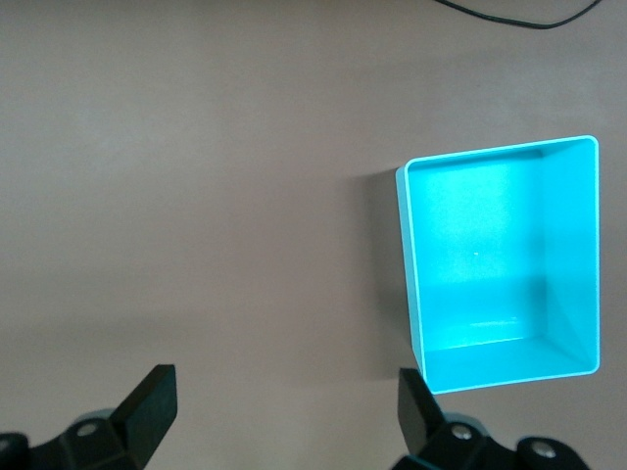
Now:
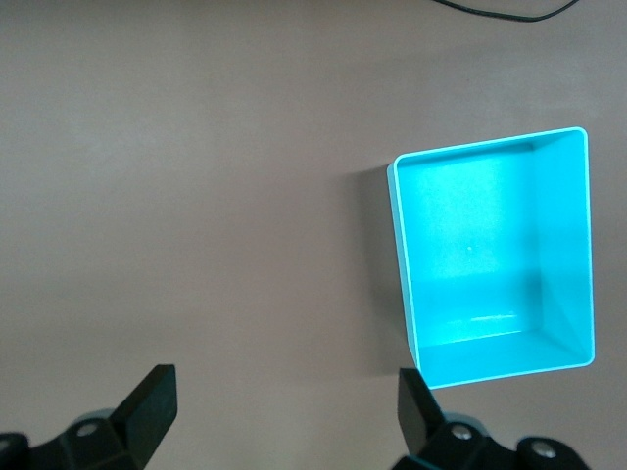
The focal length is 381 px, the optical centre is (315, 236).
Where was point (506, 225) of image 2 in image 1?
[513, 231]
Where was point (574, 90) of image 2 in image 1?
[584, 98]
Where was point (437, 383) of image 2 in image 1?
[440, 388]
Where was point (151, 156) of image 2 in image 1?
[159, 153]
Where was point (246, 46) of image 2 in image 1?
[258, 45]
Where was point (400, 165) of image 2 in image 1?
[410, 170]
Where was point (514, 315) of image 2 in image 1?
[518, 321]
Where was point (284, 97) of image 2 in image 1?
[295, 98]
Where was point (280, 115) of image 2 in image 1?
[290, 115]
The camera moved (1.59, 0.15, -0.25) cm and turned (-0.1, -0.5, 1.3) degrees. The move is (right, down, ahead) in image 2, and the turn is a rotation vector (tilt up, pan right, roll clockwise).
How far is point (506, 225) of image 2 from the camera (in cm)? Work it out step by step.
In image 1: (513, 231)
Lens distortion: small
Without the rotation = (513, 231) rotated by (0.1, 0.5, -1.3) degrees = (517, 226)
Shift in x = 517 - 506 = 11 px
Pixels from centre = 517 - 315 = 202 px
Depth = (focal length × move right - pixels from centre × move ahead) / shift = (381 × 1.59 - 202 × (-0.25)) / 11 = (605.79 - (-50.5)) / 11 = 656.29 / 11 = 59.7 cm
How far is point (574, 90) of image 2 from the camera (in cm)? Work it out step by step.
In image 1: (584, 98)
Lens distortion: small
Without the rotation = (584, 98) rotated by (0.1, 0.5, -1.3) degrees = (586, 90)
Shift in x = 586 - 574 = 12 px
Pixels from centre = 586 - 315 = 271 px
Depth = (focal length × move right - pixels from centre × move ahead) / shift = (381 × 1.59 - 271 × (-0.25)) / 12 = (605.79 - (-67.75)) / 12 = 673.54 / 12 = 56.1 cm
